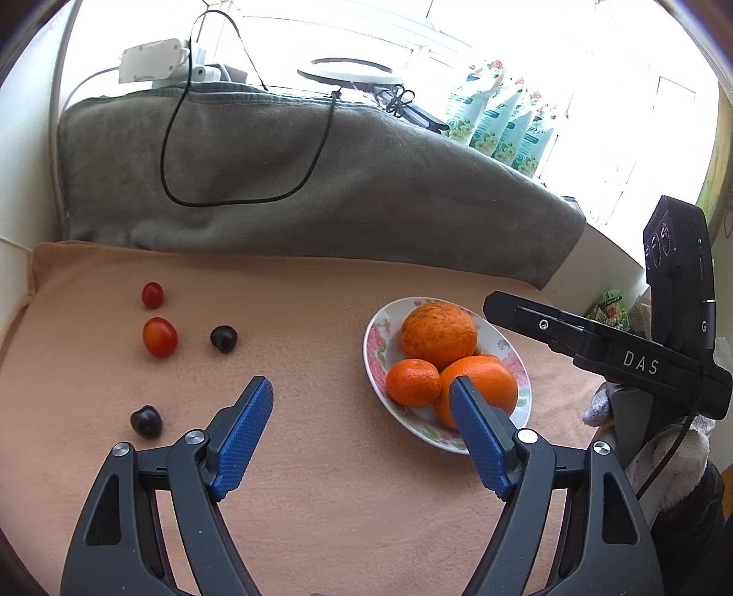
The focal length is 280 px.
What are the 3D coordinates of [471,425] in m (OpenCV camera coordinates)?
(0.037, 0.041, 0.083)

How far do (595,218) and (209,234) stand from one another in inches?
86.10

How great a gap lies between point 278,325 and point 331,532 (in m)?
0.189

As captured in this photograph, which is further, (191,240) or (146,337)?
(191,240)

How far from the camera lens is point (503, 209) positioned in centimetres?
34.9

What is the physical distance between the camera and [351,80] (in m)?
0.397

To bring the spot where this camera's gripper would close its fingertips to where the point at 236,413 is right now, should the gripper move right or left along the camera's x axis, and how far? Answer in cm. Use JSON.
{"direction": "left", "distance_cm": 4.2}

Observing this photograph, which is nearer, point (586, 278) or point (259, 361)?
point (259, 361)

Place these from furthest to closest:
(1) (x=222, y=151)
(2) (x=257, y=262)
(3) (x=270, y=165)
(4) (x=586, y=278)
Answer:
1. (4) (x=586, y=278)
2. (2) (x=257, y=262)
3. (3) (x=270, y=165)
4. (1) (x=222, y=151)

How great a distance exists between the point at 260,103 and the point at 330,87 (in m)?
0.313

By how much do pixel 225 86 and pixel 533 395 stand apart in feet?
1.508

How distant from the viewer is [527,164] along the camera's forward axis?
1.611 ft

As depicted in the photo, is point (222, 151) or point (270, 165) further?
point (270, 165)

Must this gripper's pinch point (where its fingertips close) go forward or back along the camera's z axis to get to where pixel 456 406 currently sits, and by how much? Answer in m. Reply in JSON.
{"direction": "back", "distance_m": 0.033}

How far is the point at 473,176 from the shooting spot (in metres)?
0.304

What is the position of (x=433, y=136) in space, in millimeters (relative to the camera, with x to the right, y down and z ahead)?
(83, -192, 275)

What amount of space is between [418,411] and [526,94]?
2.019 feet

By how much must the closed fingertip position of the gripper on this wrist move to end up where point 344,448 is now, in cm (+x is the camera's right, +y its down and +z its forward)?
(-1.2, 7.2, 6.0)

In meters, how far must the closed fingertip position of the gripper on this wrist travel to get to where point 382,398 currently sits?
0.078

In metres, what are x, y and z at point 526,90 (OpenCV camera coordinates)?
(0.339, -0.440, 0.376)

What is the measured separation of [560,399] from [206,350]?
1.317 feet

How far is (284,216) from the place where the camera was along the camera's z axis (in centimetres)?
27.5

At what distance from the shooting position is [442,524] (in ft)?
0.502

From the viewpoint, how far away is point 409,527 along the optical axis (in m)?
0.149

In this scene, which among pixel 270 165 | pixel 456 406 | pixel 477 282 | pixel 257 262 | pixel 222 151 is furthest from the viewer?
pixel 477 282

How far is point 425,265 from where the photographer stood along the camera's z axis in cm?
39.9

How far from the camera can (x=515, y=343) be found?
1.131ft
